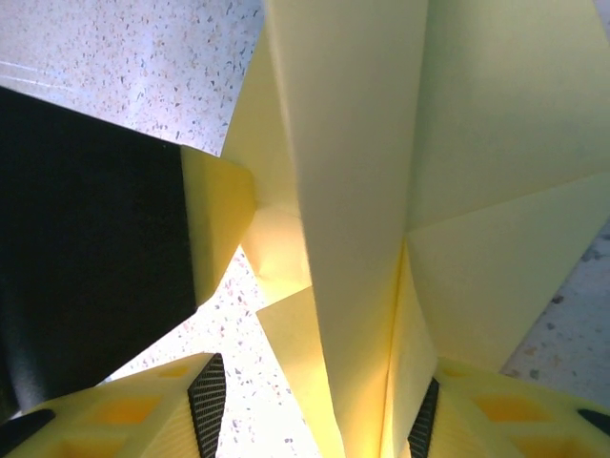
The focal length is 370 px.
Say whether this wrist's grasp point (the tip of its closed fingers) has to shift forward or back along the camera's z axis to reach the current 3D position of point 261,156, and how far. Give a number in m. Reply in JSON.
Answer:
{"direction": "forward", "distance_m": 0.020}

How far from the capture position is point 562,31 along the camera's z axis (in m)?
0.08

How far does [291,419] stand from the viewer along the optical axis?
5.59 inches

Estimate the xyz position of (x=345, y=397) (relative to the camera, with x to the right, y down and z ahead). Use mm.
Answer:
(12, 51, 116)

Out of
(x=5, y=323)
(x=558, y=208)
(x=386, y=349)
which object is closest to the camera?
(x=5, y=323)

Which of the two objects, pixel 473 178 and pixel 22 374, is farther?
pixel 473 178

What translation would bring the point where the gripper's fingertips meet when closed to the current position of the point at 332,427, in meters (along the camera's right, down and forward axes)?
(0.007, 0.031, 0.031)

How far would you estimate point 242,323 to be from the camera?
6.22 inches

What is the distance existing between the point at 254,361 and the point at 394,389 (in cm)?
6.9

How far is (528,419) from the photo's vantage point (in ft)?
0.20

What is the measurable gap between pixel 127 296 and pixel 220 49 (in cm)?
12.3

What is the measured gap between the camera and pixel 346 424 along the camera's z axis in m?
0.12

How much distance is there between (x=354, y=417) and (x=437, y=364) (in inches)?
1.91

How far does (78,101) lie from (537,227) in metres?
0.30

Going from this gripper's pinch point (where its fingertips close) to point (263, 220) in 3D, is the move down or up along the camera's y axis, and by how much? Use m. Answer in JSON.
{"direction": "up", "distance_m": 0.038}

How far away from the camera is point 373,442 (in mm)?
118

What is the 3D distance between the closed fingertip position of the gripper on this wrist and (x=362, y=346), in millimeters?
25

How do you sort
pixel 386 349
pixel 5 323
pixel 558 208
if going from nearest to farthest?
pixel 5 323
pixel 558 208
pixel 386 349

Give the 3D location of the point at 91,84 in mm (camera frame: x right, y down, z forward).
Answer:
(-147, -101, 252)

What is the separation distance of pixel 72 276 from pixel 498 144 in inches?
3.68

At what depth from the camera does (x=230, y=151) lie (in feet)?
0.38

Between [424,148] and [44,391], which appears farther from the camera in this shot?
[424,148]

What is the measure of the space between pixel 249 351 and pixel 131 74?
6.66 inches

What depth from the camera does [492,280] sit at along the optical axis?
9.0cm

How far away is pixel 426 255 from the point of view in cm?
10.2

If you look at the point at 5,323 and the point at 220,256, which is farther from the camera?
the point at 220,256

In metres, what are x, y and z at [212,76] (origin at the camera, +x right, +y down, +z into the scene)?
(-0.041, -0.067, 0.160)
